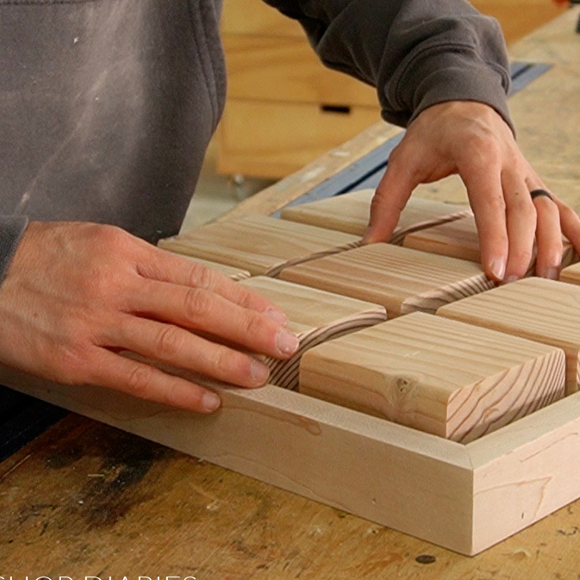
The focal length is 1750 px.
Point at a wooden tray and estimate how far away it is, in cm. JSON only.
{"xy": [495, 459], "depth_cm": 78.3}
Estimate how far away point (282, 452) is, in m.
0.842
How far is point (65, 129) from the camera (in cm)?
113.9
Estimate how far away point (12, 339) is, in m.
0.852
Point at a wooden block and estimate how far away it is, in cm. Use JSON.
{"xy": [435, 376], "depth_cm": 82.3}
